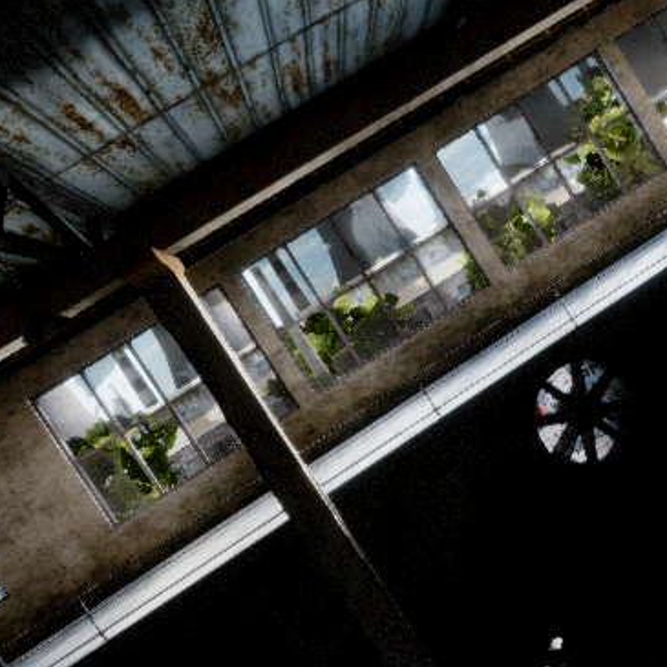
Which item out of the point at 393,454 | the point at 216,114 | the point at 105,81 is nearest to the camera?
the point at 105,81

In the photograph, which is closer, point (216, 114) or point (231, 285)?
point (216, 114)

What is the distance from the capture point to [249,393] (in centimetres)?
736

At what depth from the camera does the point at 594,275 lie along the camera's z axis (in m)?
10.4

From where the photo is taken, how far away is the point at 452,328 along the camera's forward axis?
410 inches

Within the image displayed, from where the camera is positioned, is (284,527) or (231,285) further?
(231,285)

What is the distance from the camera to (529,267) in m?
10.4

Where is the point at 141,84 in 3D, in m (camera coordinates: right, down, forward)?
(-2.25, -2.98, 7.17)

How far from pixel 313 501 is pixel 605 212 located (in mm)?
7482

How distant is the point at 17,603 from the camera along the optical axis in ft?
34.4

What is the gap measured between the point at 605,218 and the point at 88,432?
81.5 ft

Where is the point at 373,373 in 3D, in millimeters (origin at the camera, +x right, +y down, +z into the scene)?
(774, 708, 10427)

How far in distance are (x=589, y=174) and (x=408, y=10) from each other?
20.9 meters

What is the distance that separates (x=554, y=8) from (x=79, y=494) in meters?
10.5

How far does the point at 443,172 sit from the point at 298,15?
3.90 meters

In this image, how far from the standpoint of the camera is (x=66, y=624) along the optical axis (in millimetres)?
10485

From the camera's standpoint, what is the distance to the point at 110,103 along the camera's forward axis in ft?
23.6

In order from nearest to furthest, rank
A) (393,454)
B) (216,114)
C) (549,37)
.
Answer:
(393,454), (216,114), (549,37)

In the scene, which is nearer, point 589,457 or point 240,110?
point 240,110

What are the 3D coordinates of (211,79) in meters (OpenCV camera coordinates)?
(-1.59, -3.40, 7.91)

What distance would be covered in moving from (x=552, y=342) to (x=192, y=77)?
5956 mm

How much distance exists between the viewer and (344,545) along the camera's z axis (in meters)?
7.39

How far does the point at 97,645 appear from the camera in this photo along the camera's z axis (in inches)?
316
